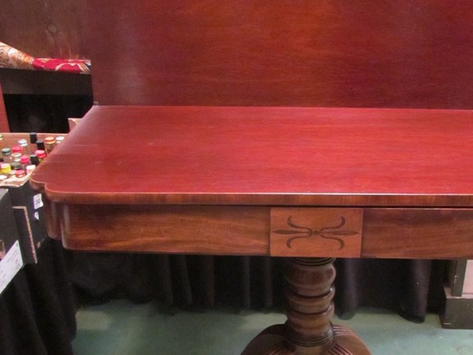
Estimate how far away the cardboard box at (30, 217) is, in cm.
104.1
